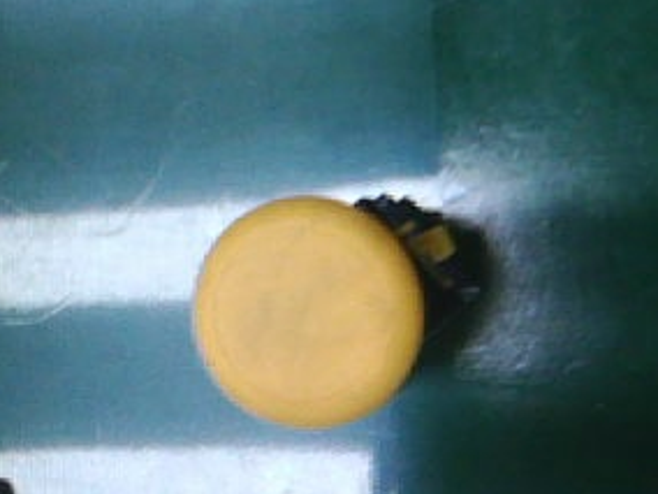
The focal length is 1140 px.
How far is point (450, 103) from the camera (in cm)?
24.8
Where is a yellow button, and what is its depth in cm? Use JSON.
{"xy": [309, 307], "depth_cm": 18.1}
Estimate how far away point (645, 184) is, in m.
0.242
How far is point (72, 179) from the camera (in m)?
0.261
